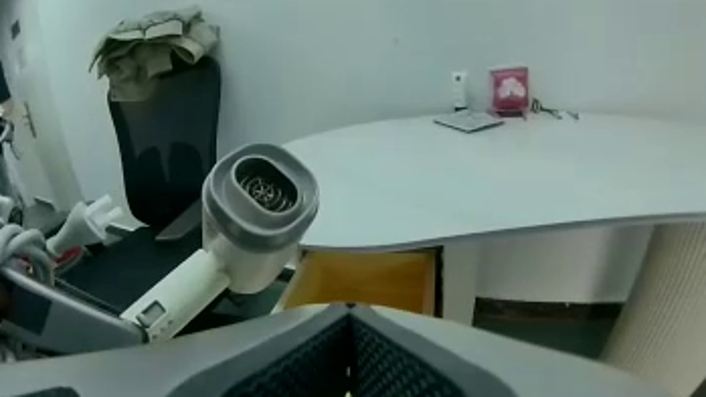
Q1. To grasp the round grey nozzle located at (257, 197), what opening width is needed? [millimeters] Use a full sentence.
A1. The round grey nozzle located at (257, 197) has a width of 65 mm.

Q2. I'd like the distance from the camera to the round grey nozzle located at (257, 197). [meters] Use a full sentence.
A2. The estimated depth of the round grey nozzle located at (257, 197) from the camera is 0.171 m.

